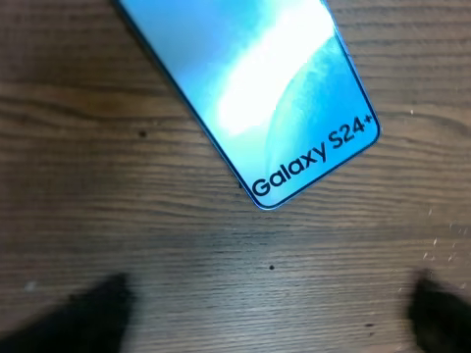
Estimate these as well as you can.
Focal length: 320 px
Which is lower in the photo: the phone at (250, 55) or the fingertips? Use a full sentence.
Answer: The fingertips are lower in the photo.
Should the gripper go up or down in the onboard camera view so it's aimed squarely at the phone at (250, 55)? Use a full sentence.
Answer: In my own camera frame, to point at the phone I have to go up.
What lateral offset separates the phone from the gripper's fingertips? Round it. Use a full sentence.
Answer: In the left-right direction, the phone is displaced from the claw by 1 centimeter to the left.
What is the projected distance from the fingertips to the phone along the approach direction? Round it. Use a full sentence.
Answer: Measured along the approach axis, the fingertips are short of the phone by 8 centimeters.
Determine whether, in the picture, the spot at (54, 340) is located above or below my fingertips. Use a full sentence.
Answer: The spot at (54, 340) appears below the fingertips in the picture.
